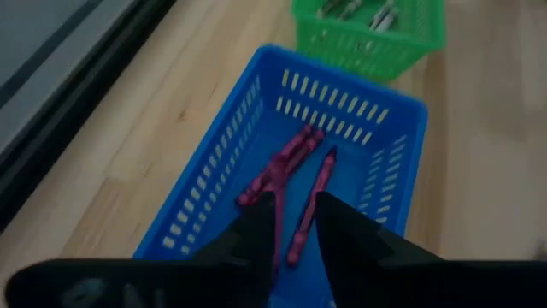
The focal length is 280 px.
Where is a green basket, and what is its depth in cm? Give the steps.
Location: (368, 34)
Opposite edges: (297, 41), (444, 41)
Apparent size = 444 - 297 = 147 px
Real size ≈ 10.5 cm
Distance = focal length × real size / apparent size = 280 × 10.5 / 147 = 20.0 cm
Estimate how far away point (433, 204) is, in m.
0.203
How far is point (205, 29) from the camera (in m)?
0.257
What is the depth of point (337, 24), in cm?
19.2
